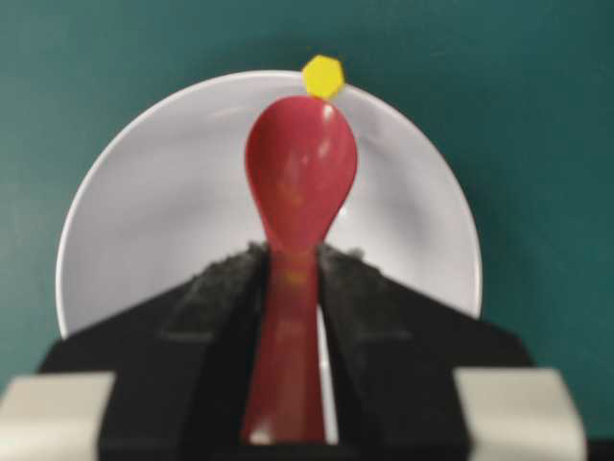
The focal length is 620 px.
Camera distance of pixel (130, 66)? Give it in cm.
~32.4cm.
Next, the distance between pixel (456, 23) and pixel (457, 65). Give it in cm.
~2.4cm.
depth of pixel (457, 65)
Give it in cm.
~32.1cm.
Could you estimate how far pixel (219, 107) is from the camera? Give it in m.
~0.261m.
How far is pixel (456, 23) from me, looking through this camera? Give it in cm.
~32.6cm.
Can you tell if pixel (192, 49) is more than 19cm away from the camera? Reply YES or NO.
YES.
